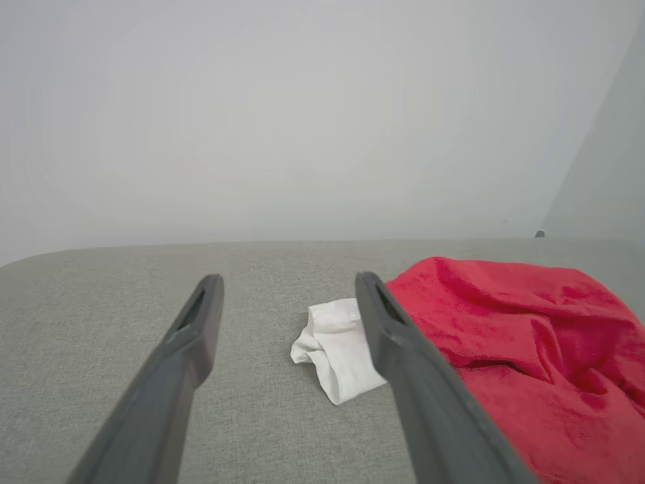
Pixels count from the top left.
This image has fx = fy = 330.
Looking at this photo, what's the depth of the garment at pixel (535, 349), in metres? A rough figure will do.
That's 0.25 metres.

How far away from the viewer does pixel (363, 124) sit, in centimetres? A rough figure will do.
I'd estimate 55 centimetres.

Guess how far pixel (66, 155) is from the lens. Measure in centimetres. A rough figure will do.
I'd estimate 45 centimetres.

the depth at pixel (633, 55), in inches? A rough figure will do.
25 inches from the camera.

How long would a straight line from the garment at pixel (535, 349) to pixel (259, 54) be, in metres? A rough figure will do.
0.47 metres or so.

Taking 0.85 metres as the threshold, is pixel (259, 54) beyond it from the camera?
No.

